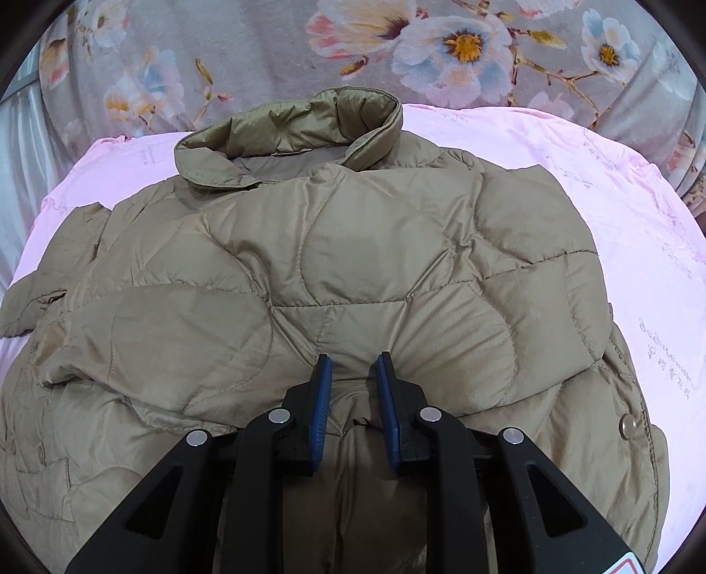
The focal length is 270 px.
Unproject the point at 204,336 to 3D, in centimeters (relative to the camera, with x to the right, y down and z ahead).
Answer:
(-6.8, 1.8, 11.1)

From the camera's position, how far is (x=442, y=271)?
0.427 ft

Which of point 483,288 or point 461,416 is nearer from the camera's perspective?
point 461,416

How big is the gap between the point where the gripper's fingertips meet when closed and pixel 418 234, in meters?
0.077

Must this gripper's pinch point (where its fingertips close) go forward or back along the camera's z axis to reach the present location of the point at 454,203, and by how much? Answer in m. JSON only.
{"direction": "forward", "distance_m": 0.030}

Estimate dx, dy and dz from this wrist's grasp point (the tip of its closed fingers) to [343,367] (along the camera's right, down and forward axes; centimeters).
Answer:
(-0.5, -0.8, -2.0)

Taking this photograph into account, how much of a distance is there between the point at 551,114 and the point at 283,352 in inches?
24.01

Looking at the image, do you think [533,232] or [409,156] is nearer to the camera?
[533,232]

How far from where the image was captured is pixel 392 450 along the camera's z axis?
0.065m

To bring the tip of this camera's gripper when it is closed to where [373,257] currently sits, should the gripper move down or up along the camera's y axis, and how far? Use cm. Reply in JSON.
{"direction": "up", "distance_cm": 5.5}

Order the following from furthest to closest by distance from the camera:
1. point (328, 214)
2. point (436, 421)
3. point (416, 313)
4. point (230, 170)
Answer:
point (230, 170) > point (328, 214) > point (416, 313) > point (436, 421)

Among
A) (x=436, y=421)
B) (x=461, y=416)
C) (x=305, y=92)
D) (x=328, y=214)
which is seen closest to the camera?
(x=436, y=421)

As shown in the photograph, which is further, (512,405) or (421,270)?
(421,270)

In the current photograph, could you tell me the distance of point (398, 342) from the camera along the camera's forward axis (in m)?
0.112

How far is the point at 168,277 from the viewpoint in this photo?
13.1 centimetres

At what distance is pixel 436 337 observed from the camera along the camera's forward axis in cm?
10.9

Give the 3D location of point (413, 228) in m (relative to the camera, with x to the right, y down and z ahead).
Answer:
(0.032, -0.036, 0.140)

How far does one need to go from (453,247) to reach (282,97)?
1.529 feet

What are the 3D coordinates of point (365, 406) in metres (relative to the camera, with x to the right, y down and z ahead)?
(0.004, 0.041, 0.096)

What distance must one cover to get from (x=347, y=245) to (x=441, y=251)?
4.9 cm

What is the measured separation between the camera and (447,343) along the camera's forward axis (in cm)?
10.7

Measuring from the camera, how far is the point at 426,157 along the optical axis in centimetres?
23.2

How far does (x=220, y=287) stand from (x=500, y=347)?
0.135 meters

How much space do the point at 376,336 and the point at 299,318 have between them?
0.035m

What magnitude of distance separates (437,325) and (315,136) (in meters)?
0.255

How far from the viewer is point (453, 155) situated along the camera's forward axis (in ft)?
0.722

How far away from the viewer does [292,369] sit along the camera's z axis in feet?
0.356
